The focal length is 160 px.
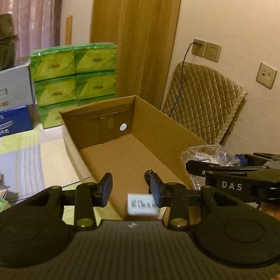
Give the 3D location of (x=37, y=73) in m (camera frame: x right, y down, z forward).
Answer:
(-0.283, -0.185, 0.356)

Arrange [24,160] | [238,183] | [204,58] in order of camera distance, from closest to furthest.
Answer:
[238,183], [24,160], [204,58]

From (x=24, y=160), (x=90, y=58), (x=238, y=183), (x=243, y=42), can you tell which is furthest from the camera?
(x=243, y=42)

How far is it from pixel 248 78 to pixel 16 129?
0.93m

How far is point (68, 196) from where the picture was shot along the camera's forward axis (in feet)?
0.29

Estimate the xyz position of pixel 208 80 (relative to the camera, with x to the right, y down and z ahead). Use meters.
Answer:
(0.328, -0.283, 0.682)

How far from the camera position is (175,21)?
0.72 meters

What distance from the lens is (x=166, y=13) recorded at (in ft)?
2.16

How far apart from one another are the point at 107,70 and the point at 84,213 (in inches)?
18.74

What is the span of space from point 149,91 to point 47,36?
38.70 inches

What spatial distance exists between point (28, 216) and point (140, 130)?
0.42m

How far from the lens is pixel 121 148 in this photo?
450mm

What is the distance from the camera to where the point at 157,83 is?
3.086 ft

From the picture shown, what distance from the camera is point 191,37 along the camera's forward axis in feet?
2.35

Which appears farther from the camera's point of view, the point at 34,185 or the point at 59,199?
the point at 34,185

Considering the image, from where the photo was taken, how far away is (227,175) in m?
0.13

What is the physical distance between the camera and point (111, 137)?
46.3 cm

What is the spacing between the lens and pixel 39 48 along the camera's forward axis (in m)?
0.98

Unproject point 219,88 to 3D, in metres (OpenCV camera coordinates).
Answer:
(0.364, -0.232, 0.643)

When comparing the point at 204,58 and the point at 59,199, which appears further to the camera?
the point at 204,58

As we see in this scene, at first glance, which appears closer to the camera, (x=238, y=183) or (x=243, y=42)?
(x=238, y=183)

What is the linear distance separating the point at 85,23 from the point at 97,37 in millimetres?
122

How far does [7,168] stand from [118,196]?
305 mm
